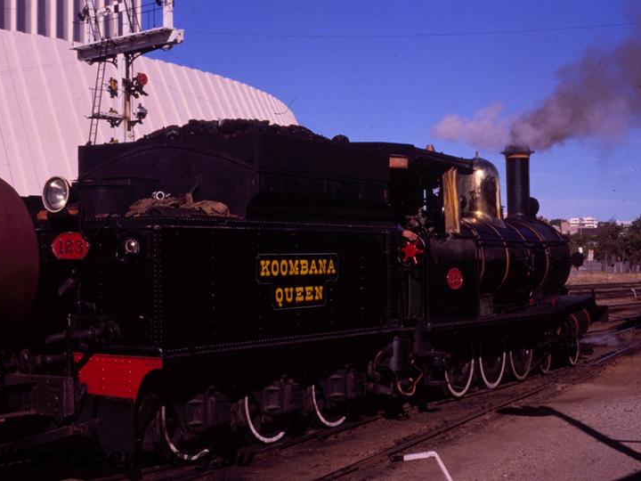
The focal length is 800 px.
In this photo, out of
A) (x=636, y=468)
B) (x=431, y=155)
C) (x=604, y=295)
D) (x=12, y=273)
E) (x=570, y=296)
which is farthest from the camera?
(x=604, y=295)

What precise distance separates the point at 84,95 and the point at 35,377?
32838 mm

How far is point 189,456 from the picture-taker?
7224mm

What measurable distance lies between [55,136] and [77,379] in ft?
97.9

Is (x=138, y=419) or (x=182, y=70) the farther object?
(x=182, y=70)

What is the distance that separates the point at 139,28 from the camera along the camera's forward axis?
95.8ft

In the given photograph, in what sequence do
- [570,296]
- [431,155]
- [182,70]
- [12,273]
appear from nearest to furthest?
[12,273] < [431,155] < [570,296] < [182,70]

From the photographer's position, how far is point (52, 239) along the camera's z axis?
22.5ft

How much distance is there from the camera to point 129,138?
26996 mm

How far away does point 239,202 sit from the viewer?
7394mm

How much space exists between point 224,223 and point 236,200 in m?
0.63

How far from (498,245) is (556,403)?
2.38 m

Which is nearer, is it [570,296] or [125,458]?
[125,458]

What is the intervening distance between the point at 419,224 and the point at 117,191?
13.0ft

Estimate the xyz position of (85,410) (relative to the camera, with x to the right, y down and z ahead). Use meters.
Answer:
(-1.91, 1.38, 6.53)

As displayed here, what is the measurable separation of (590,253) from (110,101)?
32.4 meters

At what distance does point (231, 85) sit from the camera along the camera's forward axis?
53124 mm

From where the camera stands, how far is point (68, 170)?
33629mm

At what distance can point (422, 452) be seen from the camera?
788cm

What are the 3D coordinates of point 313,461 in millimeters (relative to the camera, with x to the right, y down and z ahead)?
(-63, 2082, 7551)

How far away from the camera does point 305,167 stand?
799 cm

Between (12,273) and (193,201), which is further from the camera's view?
(193,201)

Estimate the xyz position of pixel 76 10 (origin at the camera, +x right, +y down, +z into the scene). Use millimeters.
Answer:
(-15239, -14351, 49947)
